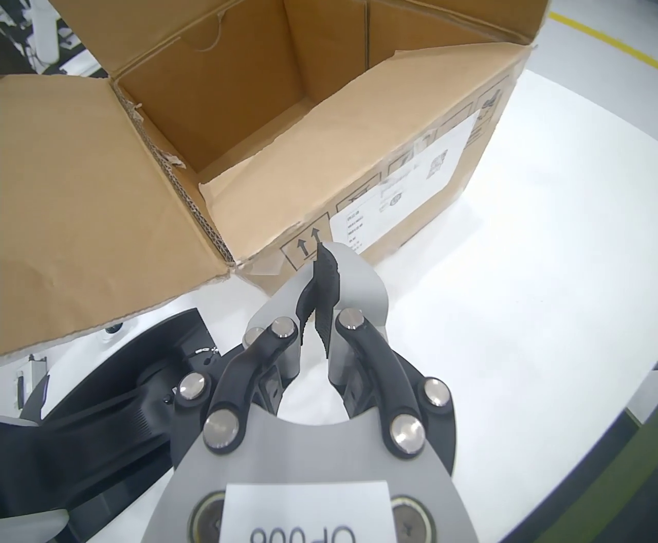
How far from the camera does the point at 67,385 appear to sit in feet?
1.920

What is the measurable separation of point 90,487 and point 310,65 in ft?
2.879

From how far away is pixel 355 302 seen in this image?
9.5 centimetres

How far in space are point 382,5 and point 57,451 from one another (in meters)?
0.871

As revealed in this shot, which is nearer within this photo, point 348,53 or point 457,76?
point 457,76

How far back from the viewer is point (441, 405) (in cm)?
6.6

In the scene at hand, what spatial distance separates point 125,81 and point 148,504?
2.382 feet

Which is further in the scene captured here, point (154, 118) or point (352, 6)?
point (154, 118)

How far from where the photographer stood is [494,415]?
0.657ft

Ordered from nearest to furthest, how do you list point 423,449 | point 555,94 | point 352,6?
point 423,449 → point 352,6 → point 555,94

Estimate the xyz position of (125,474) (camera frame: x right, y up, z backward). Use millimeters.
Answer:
(-446, -482, -539)

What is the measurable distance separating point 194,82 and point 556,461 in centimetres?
53.8

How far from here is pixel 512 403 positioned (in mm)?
200

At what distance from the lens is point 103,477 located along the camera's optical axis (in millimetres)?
482

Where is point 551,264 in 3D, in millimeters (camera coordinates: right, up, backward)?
(237, 4, -231)

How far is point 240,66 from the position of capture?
30.8 cm

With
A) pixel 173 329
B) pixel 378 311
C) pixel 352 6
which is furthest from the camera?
pixel 173 329

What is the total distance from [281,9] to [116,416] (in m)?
0.843

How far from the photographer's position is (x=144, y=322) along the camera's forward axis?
2.002ft

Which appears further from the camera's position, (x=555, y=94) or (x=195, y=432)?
(x=555, y=94)

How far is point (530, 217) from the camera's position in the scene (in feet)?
0.825

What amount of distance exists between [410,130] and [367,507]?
14.9 cm

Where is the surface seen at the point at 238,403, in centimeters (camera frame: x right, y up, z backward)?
(-2.0, -3.5, -6.3)
